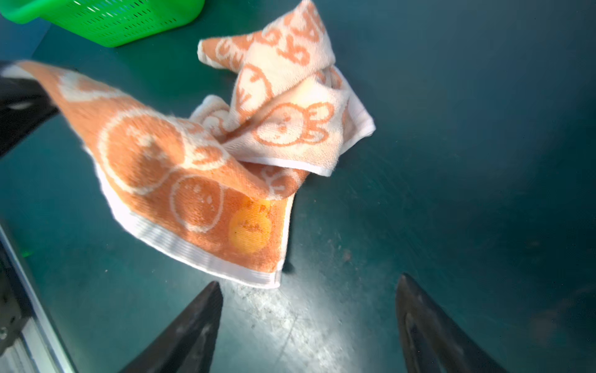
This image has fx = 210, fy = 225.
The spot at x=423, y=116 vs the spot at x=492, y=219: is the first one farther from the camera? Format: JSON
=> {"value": true}
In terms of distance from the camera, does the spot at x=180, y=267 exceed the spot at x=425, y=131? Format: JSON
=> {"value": true}
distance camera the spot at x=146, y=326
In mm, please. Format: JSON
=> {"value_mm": 227}
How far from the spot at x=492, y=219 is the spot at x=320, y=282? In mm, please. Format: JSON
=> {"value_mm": 144}
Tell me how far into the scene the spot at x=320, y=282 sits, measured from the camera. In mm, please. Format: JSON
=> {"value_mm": 186}
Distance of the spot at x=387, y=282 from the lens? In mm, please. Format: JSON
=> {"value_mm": 172}
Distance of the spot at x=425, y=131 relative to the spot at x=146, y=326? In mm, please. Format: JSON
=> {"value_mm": 340}
